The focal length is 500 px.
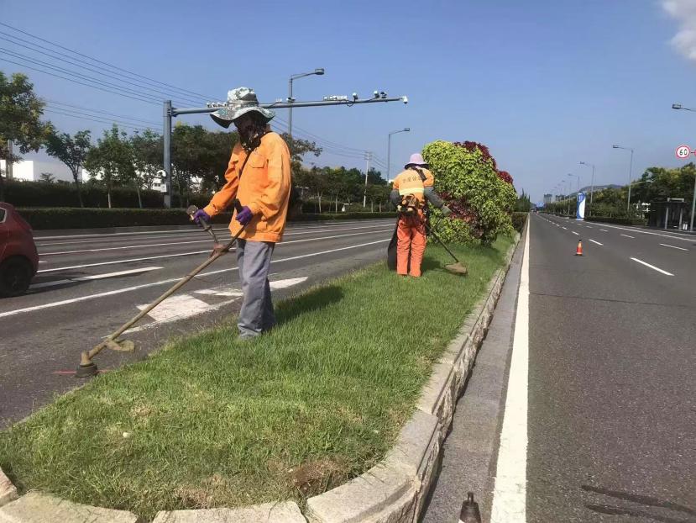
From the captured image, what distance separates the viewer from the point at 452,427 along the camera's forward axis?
360 centimetres

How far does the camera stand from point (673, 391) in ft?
14.1

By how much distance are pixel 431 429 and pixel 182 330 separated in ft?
11.0

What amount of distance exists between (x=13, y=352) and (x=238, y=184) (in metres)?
2.53

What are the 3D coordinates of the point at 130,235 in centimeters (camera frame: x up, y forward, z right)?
(113, 2137, -928)

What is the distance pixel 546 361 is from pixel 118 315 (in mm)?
4887

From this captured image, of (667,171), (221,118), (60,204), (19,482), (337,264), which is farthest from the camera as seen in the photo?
(667,171)

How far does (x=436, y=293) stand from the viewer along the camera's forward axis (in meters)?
6.61

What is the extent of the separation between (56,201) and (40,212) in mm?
8150

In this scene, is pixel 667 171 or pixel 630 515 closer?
pixel 630 515

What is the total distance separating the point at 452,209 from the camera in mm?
12385

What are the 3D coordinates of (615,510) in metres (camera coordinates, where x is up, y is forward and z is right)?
(-1.29, 2.59, 1.39)

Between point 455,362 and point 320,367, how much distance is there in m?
1.18

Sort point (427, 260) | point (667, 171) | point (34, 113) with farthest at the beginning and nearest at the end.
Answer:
point (667, 171)
point (34, 113)
point (427, 260)

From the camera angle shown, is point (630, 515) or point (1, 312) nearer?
point (630, 515)

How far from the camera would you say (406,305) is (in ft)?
18.7

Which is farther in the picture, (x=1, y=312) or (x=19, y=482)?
(x=1, y=312)

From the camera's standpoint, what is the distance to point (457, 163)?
39.3 feet

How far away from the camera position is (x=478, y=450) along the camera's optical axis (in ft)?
10.7

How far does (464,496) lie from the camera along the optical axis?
8.90ft

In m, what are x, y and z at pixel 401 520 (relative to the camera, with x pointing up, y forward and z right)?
(-1.12, 2.17, 0.23)

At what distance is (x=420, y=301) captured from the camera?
603cm

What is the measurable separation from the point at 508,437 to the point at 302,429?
1603mm
